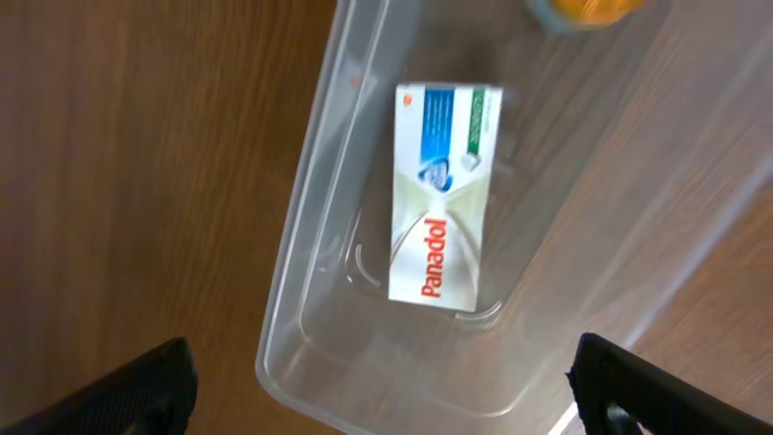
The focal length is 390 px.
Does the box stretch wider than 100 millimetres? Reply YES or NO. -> NO
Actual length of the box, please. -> From one end to the other, the box is roughly 123 millimetres.
